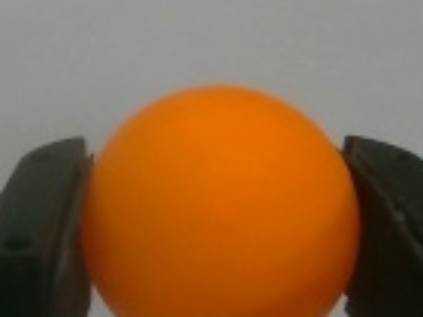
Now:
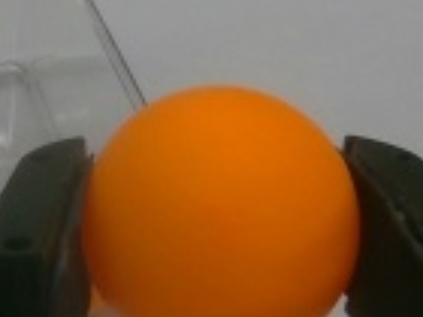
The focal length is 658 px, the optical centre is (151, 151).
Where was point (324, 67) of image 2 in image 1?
[115, 51]
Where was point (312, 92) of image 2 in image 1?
[99, 81]
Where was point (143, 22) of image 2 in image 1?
out of view
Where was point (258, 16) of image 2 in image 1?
out of view
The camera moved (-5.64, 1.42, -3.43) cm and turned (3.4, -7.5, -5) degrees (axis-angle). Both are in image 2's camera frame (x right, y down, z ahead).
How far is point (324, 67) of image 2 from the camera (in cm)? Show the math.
In image 1: (115, 51)
Lens distortion: small
With the camera's turn undone = (115, 51) rotated by (-3.4, 7.5, 5) degrees = (208, 91)
Shift in x = 208 - 324 = -116 px
Pixels from centre = 208 - 151 = 57 px
Depth = (focal length * move right - pixels from centre * move ahead) / shift = (658 * (-5.64) - 57 * (-3.43)) / (-116) = (-3711.12 - (-195.51)) / (-116) = -3515.61 / (-116) = 30.3 cm
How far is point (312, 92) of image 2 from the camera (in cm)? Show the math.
In image 1: (99, 81)
Lens distortion: small
With the camera's turn undone = (99, 81) rotated by (-3.4, 7.5, 5) degrees = (190, 120)
Shift in x = 190 - 312 = -122 px
Pixels from centre = 190 - 151 = 39 px
Depth = (focal length * move right - pixels from centre * move ahead) / shift = (658 * (-5.64) - 39 * (-3.43)) / (-122) = (-3711.12 - (-133.77)) / (-122) = -3577.35 / (-122) = 29.3 cm
